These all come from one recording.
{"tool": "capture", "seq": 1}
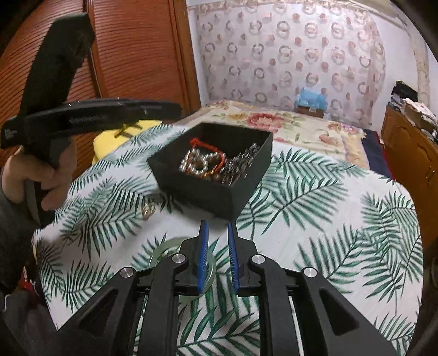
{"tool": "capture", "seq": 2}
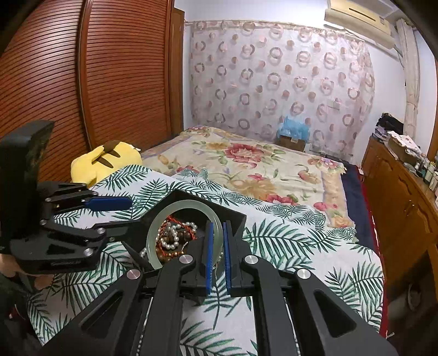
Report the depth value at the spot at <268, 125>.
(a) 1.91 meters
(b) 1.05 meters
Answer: a
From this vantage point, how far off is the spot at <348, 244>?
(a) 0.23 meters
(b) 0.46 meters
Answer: a
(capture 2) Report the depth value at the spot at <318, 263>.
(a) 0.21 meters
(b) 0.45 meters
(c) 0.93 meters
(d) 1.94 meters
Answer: a
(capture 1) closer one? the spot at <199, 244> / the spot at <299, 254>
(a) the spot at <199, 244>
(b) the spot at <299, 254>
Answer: a
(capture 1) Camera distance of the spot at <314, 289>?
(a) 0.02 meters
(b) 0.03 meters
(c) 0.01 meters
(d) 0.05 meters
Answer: d
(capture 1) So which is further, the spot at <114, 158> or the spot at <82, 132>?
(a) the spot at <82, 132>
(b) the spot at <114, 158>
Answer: b
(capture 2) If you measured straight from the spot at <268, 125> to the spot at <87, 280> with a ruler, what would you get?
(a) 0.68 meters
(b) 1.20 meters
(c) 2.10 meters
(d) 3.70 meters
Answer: c
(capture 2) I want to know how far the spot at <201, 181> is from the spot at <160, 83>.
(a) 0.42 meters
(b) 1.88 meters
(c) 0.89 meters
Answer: c
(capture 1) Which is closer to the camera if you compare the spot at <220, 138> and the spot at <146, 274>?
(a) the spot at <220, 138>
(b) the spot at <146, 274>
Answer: b
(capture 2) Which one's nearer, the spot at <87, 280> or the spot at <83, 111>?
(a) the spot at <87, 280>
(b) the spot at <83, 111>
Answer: a
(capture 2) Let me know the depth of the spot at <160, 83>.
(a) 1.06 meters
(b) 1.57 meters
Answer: a
